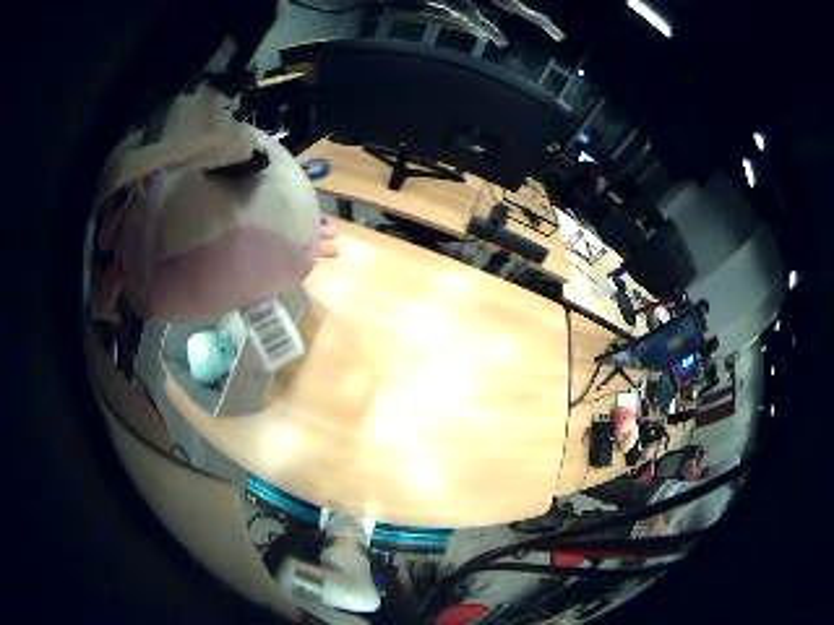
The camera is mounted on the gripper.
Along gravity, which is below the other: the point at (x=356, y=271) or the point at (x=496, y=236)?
The point at (x=356, y=271) is lower.
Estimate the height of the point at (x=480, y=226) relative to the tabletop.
It's 11.3 centimeters up.
